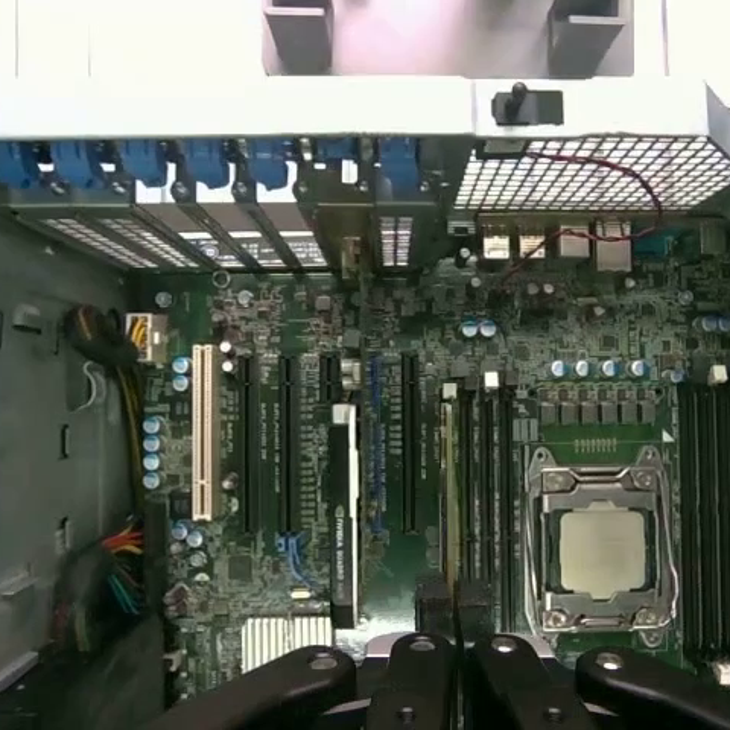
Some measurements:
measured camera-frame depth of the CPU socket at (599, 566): 30.1 cm
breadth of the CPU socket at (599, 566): 7.4 cm
